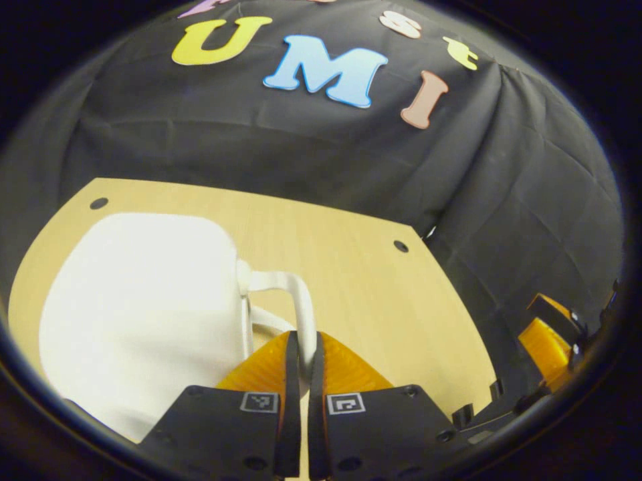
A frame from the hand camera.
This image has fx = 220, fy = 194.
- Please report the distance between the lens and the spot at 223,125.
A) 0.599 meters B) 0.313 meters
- A
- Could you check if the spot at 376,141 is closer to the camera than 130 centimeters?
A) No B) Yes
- B
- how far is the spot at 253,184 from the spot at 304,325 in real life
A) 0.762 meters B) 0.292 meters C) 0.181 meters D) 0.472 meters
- A
